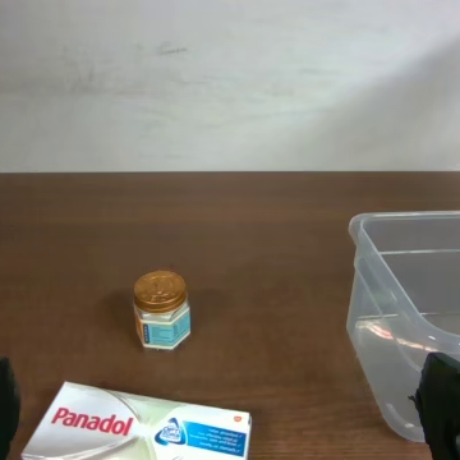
- What is the 3D position of the jar relative to the camera, given as x, y, z in centimetres with axes x forward, y right, z down?
= (30.8, -4.6, 4.3)
